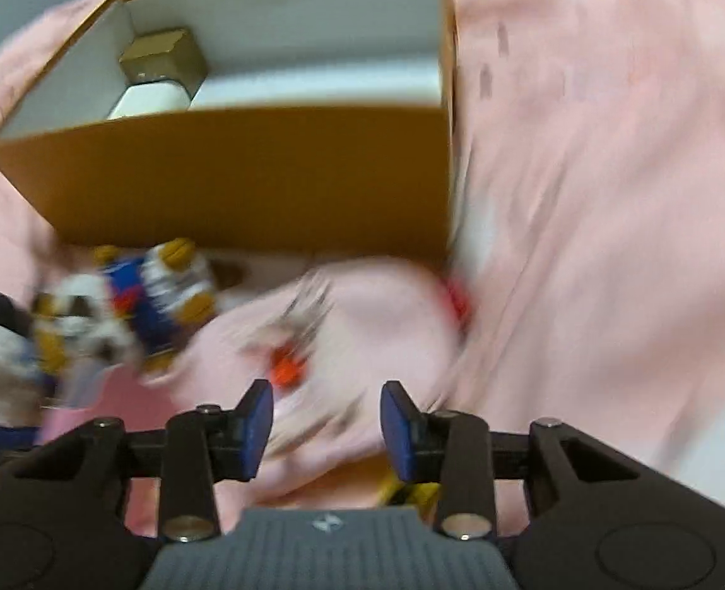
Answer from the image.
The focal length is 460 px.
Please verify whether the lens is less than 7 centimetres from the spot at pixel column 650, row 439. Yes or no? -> No
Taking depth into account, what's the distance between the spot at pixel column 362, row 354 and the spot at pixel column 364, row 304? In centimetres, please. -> 2.3 centimetres
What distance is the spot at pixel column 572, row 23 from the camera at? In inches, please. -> 12.6 inches
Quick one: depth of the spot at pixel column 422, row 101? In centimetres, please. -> 17.4 centimetres
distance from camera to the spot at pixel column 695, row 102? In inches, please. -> 6.4 inches
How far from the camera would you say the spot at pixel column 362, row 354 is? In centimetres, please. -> 21.2 centimetres
